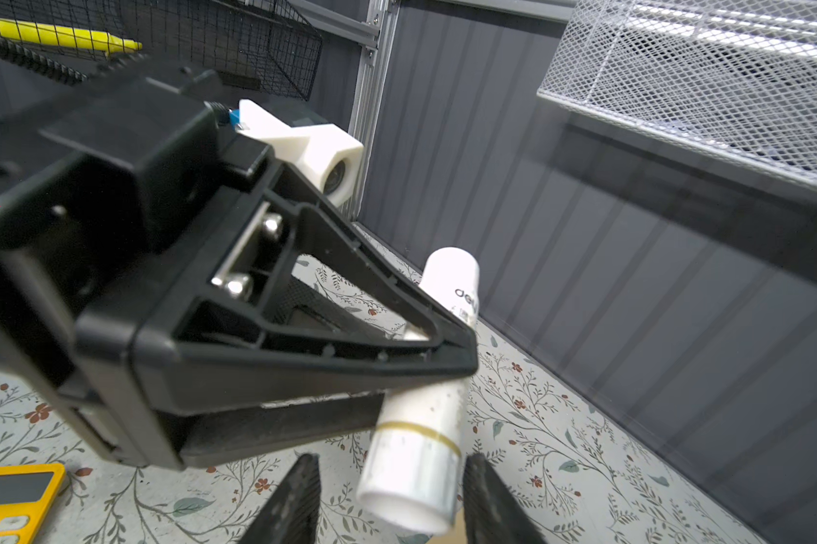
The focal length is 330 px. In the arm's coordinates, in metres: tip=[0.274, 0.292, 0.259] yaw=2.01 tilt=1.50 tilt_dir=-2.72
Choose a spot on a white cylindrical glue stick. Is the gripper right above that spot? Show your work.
White cylindrical glue stick: at (411, 474)
Spot straight below the gripper: (389, 470)
Offset right in the image ≈ 0.001 m
Offset up in the image ≈ -0.010 m
Image right, in the arm's axes = (cos(yaw), sin(yaw)) = (cos(2.01), sin(2.01)) = (-0.425, 0.905)
Image up, in the arm's axes = (-sin(yaw), cos(yaw)) = (-0.905, -0.425)
Move = offset right * image right + offset up * image up = 0.001 * (-0.425, 0.905) + (-0.010) * (-0.905, -0.425) = (0.009, 0.005) m
Target = tip + move = (0.274, 0.292) + (0.009, 0.005) = (0.283, 0.297) m
Length of the move = sqrt(0.009^2 + 0.005^2) = 0.010 m
Lined up (within 0.02 m)? 0.010 < 0.02, so yes
